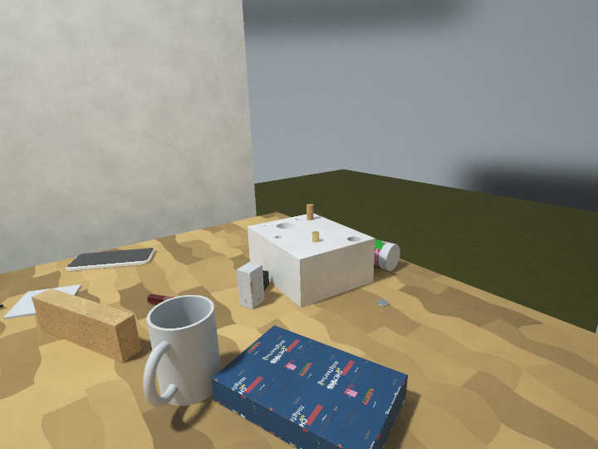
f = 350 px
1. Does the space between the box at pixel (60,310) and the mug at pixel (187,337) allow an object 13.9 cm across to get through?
no
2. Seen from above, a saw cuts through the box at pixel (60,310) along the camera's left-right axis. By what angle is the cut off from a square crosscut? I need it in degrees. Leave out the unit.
64
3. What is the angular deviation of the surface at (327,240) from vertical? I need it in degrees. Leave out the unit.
90
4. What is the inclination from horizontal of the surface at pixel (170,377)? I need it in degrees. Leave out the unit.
90
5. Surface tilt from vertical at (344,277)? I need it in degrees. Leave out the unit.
0
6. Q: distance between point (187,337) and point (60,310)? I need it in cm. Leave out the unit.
23.0
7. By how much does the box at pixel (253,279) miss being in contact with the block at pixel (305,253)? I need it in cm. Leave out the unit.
3.6
